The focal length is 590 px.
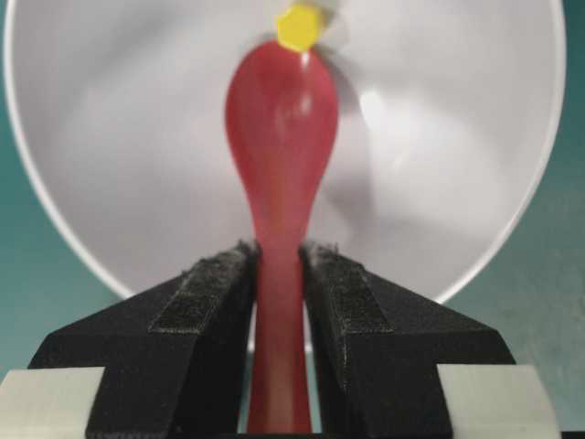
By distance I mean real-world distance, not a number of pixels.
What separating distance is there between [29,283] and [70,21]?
0.521 feet

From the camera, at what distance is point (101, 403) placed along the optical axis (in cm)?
7.6

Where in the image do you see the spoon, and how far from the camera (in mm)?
[281, 110], 174 mm

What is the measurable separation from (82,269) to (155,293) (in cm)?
19.1

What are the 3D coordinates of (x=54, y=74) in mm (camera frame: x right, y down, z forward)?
(-71, -47, 179)

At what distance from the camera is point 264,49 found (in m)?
0.188

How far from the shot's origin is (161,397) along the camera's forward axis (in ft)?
0.251

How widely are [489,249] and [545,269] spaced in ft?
0.253

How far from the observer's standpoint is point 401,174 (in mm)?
196

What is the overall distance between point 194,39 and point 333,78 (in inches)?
1.93

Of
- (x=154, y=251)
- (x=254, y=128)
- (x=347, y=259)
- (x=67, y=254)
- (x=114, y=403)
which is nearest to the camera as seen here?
(x=114, y=403)

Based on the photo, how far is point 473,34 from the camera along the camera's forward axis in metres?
0.171

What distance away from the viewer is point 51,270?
0.286 m

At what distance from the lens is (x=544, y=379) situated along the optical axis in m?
0.236

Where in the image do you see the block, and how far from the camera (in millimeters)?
(299, 27), 187 millimeters

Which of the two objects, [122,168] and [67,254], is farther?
[67,254]

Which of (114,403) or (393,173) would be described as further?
(393,173)

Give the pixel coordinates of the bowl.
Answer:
[120, 155]

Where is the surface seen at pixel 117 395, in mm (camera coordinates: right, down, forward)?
(-22, 21, 77)

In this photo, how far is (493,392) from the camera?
3.05 inches
